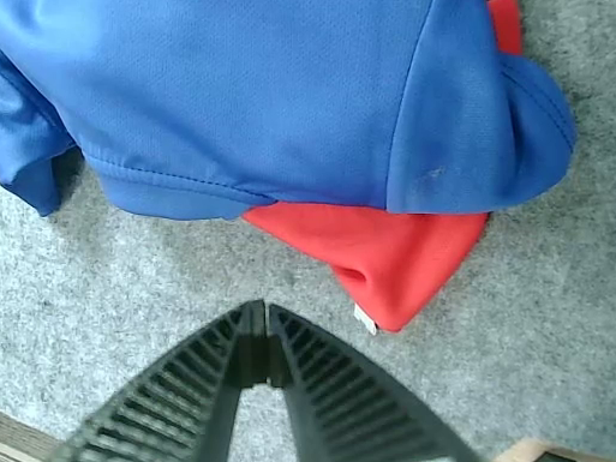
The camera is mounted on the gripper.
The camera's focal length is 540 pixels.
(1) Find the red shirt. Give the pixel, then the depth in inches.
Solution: x=405, y=252, 9.3 inches
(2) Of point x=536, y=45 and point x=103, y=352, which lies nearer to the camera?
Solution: point x=536, y=45
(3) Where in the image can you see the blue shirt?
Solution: x=262, y=69
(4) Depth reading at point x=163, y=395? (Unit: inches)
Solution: 3.8
